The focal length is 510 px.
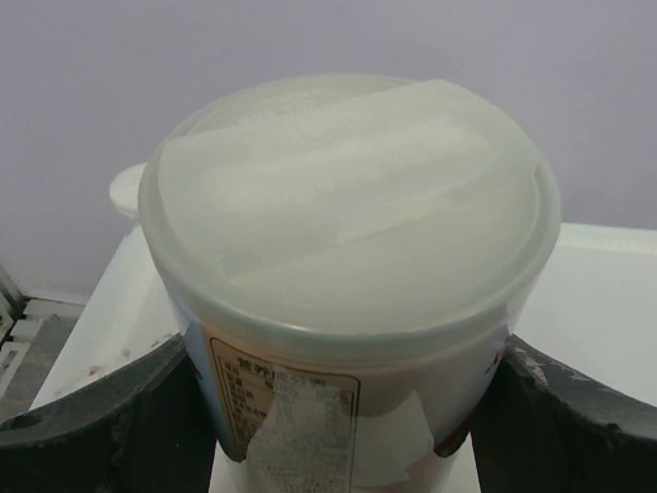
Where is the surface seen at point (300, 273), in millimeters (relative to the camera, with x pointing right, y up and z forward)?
(-4, -4, 68)

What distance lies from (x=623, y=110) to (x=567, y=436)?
35.2cm

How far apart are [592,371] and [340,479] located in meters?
0.139

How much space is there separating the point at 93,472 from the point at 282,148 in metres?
0.056

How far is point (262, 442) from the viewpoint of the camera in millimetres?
88

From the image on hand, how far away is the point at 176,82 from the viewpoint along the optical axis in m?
0.382

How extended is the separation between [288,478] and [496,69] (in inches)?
12.57

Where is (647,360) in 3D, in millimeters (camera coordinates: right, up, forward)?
(125, -45, 191)

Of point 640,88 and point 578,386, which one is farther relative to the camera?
point 640,88

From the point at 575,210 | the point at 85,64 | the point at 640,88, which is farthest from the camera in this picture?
the point at 575,210

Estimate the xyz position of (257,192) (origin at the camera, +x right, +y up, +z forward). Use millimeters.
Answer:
(-11, 8, 79)

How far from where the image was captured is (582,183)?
39.9 cm

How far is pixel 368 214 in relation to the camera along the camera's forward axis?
76 millimetres

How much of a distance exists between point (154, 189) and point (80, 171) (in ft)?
1.411

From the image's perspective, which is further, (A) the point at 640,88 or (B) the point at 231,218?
(A) the point at 640,88

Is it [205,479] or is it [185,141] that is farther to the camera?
[205,479]

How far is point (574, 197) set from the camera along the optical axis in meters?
0.409

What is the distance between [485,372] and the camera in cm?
8.7

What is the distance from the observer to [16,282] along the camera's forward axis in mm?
595

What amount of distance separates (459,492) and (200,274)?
135 mm

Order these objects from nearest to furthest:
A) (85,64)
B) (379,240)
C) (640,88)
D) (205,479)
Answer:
(379,240) → (205,479) → (640,88) → (85,64)

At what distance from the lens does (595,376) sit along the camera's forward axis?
18.7 centimetres

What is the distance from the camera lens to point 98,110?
1.344 feet
